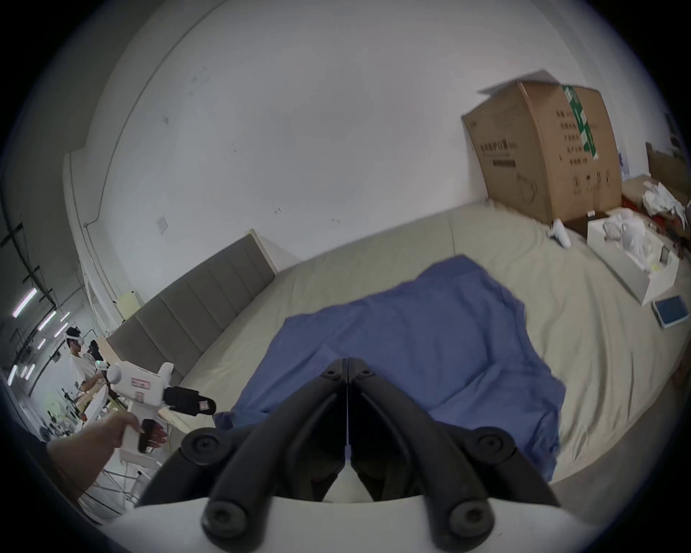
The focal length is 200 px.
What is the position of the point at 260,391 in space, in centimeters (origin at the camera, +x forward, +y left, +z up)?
(42.4, 20.9, -28.1)

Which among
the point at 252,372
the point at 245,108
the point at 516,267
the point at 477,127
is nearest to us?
the point at 516,267

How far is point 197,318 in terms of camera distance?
808mm

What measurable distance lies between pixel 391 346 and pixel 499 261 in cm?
37.6

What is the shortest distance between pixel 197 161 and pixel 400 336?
184.9cm

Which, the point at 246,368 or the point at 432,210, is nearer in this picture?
the point at 246,368

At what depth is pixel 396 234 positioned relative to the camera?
1.01m

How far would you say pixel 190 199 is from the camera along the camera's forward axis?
1358mm

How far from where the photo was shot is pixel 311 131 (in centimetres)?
99.2

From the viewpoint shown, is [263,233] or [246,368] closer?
[246,368]

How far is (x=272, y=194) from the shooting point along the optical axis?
48.46 inches

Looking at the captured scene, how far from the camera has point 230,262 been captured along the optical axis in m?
1.10

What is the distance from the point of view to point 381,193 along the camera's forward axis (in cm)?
110.1

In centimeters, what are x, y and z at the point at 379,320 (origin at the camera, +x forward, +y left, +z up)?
(48.9, -8.2, -10.8)

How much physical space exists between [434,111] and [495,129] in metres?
0.41

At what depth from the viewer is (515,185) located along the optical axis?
0.60m

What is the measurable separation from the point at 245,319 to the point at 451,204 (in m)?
1.27

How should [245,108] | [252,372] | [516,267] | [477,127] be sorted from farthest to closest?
[245,108] > [477,127] > [252,372] > [516,267]

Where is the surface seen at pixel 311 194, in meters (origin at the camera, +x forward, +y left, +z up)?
(1.185, 0.212, 0.507)

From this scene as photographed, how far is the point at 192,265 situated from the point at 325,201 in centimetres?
158.1

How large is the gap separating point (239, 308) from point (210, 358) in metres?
0.40

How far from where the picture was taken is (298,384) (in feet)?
1.33

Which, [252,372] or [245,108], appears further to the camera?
[245,108]
